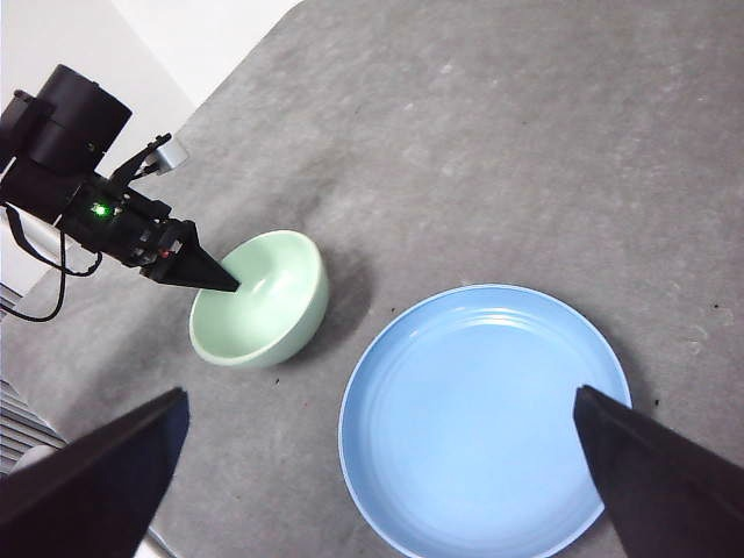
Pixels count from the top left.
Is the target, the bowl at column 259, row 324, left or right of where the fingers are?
left
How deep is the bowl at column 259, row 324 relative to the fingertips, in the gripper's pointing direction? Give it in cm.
34.5 centimetres
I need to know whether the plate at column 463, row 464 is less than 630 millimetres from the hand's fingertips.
yes
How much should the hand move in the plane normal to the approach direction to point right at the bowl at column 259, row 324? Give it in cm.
left by 11.6 centimetres, down by 15.1 centimetres
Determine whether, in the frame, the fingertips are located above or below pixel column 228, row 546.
above
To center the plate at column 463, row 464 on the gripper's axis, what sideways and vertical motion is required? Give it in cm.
right by 5.5 centimetres, down by 17.5 centimetres
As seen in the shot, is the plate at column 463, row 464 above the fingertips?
no
